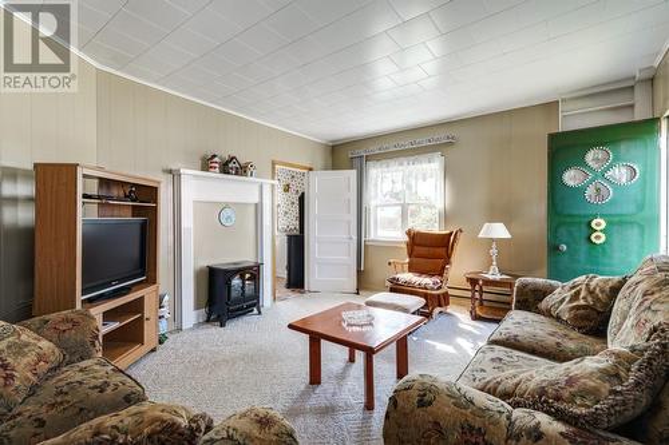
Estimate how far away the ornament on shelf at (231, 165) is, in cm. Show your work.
Opposite edges: (231, 155), (231, 175)
Actual size ≈ 25.0 cm
Apparent size = 175 − 155 = 20 px
Focal length ≈ 310 px
Depth = focal length × actual size / apparent size = 310 × 25.0 / 20 = 387.5 cm
